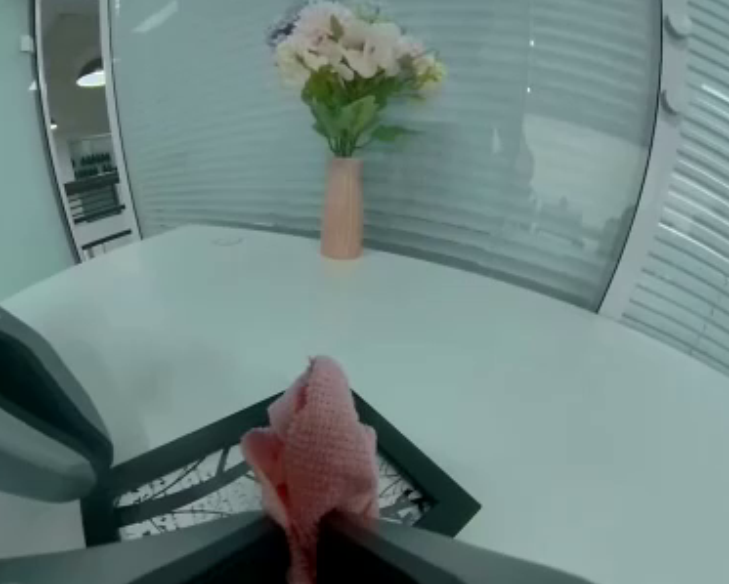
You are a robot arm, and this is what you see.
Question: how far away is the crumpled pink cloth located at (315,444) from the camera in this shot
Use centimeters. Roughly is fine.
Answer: 9 cm

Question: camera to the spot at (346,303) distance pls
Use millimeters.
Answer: 283 mm

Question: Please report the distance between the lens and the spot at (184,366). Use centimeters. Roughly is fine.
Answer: 18 cm

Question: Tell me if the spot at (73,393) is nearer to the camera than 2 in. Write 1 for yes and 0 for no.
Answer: 0

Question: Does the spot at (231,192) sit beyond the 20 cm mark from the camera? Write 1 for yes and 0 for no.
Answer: 1

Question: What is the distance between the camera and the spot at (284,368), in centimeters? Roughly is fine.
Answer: 19 cm

